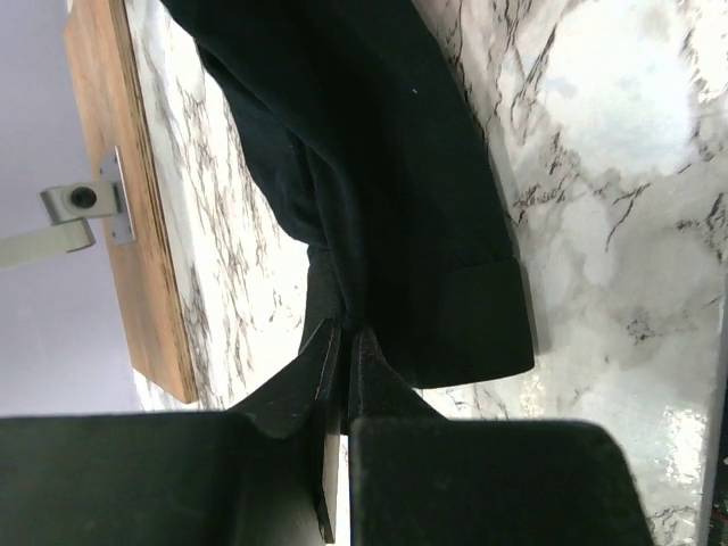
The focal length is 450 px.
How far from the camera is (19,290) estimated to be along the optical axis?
0.59 metres

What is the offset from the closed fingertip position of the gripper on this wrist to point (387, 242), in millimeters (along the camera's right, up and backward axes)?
(14, 32, -20)

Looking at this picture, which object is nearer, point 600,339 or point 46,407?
point 600,339

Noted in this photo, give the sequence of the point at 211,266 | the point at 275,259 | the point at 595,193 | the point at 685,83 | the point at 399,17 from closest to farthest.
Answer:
the point at 685,83, the point at 595,193, the point at 399,17, the point at 275,259, the point at 211,266

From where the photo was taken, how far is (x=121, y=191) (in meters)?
0.47

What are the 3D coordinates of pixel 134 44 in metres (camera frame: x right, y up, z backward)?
(-0.214, 0.215, -0.406)

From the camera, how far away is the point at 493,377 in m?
0.16

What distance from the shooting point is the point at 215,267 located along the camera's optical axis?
14.21 inches

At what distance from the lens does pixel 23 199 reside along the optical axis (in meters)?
0.58

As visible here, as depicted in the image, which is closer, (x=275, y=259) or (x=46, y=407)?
(x=275, y=259)

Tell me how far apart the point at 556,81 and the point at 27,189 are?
67.2 centimetres

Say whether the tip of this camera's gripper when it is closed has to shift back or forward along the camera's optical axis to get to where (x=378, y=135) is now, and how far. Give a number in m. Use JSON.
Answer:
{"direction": "forward", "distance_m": 0.020}

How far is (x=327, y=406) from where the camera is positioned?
3.06 inches

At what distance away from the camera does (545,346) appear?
0.507ft

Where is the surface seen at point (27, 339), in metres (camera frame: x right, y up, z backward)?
(-0.467, -0.084, -0.606)

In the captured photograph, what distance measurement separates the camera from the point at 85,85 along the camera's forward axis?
0.52m

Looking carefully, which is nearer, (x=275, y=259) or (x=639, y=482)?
(x=639, y=482)

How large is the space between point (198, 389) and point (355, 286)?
36.2 cm

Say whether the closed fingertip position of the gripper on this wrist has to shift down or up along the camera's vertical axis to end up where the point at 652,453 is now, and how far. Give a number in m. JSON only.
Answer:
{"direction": "down", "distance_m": 0.035}

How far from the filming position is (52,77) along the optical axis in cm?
57.6

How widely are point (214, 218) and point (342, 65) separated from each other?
211mm

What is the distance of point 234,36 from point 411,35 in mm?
63

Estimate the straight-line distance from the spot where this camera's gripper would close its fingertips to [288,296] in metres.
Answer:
0.14

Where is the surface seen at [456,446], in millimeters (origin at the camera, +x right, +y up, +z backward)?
(7, -12, -32)

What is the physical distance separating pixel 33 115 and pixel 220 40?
573 millimetres

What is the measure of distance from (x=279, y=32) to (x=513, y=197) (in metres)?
0.10

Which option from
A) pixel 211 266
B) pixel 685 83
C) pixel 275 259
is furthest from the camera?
pixel 211 266
